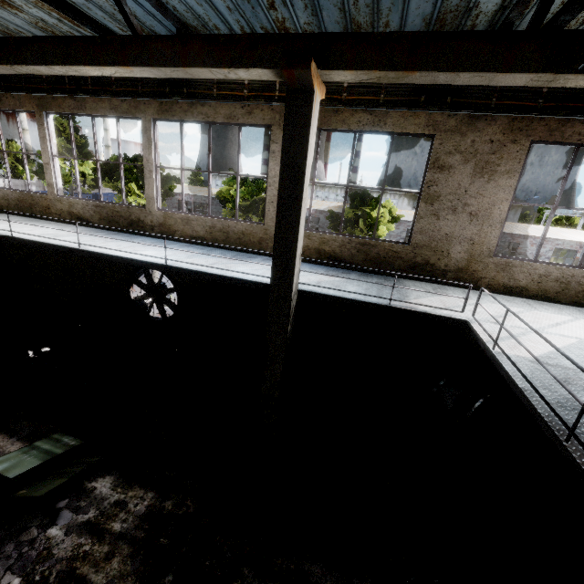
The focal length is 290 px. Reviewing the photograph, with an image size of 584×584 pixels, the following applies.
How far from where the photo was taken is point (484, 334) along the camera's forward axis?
4941mm

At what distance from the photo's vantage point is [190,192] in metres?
33.1

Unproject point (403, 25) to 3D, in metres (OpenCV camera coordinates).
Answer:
(2.34, -5.58, 6.10)

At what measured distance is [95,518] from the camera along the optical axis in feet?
17.5

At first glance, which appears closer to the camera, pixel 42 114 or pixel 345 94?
pixel 345 94

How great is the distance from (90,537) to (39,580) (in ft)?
2.37

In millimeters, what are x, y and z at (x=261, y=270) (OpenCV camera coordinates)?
(-766, -537, 7312)

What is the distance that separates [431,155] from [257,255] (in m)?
5.26

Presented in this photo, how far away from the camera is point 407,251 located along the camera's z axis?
779 cm

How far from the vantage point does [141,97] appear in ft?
27.5

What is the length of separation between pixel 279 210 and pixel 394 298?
10.1 feet

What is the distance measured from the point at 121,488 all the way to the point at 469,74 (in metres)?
9.37

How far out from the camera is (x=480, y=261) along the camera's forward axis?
7.40 meters

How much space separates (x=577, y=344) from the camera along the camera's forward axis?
4.95 metres

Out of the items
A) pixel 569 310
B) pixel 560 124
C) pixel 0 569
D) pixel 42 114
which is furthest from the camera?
pixel 42 114

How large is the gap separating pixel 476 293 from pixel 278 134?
6.59 m

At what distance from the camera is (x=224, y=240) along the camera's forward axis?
909 cm

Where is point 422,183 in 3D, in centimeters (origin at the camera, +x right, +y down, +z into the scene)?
(325, -271, 731)

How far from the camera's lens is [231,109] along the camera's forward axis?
26.0 feet

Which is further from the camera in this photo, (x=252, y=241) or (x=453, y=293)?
(x=252, y=241)

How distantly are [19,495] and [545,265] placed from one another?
11.7 meters

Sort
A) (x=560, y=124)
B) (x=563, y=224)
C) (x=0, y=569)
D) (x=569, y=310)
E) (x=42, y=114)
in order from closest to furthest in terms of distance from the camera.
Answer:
1. (x=0, y=569)
2. (x=560, y=124)
3. (x=569, y=310)
4. (x=42, y=114)
5. (x=563, y=224)

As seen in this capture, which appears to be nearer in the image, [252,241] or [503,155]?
[503,155]
